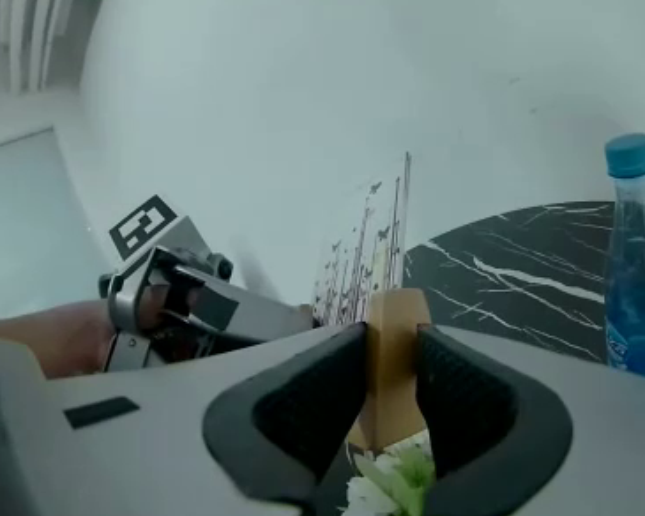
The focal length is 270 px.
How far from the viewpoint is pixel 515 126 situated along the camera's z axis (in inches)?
16.50

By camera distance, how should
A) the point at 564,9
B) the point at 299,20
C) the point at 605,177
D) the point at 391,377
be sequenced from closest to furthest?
1. the point at 391,377
2. the point at 564,9
3. the point at 605,177
4. the point at 299,20

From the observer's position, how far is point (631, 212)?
9.4 cm

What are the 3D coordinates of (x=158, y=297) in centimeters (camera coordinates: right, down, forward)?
(-11.2, 3.0, 18.1)

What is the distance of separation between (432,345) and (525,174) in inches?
22.94

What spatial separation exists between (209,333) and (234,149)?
3.026 ft

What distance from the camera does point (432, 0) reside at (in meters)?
0.37

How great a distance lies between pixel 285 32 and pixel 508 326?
85.5 centimetres

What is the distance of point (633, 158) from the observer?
0.254 feet

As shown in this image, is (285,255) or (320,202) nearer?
(320,202)

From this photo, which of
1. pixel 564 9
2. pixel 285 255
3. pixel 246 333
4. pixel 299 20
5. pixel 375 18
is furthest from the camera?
pixel 285 255

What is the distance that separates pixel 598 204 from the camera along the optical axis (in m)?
0.33

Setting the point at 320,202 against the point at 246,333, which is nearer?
the point at 246,333

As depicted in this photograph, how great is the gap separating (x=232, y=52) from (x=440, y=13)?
676 millimetres

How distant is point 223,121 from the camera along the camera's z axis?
899mm

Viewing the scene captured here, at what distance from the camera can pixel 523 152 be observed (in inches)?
17.21

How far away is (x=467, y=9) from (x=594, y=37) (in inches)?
10.94

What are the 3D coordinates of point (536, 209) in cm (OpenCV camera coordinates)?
(47.0, -9.1, 46.3)

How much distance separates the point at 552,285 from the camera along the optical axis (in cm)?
29.8

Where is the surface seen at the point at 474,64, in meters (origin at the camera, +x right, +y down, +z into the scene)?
(0.302, -0.400, 0.398)

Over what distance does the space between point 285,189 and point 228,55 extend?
0.50 metres

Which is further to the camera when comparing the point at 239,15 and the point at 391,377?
the point at 239,15

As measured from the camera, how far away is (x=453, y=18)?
36.5cm
